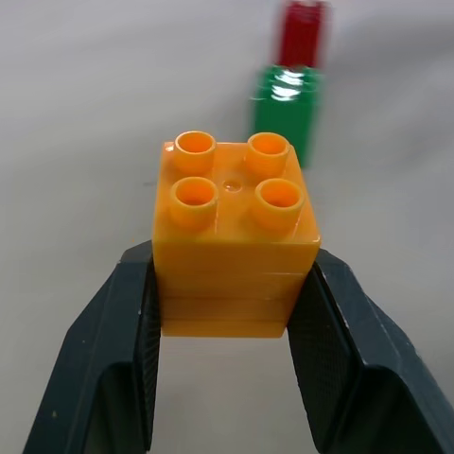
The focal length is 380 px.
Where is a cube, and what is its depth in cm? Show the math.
Location: (232, 236)
Opposite edges: (153, 233), (319, 236)
Apparent size = √((319 − 153)² + (236 − 233)²) = 166 px
Physical size ≈ 3.3 cm
Depth = focal length × physical size ÷ apparent size = 380 × 3.3 ÷ 166 = 7.6 cm
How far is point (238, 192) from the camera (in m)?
0.08
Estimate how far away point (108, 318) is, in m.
0.07
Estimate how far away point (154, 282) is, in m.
0.08
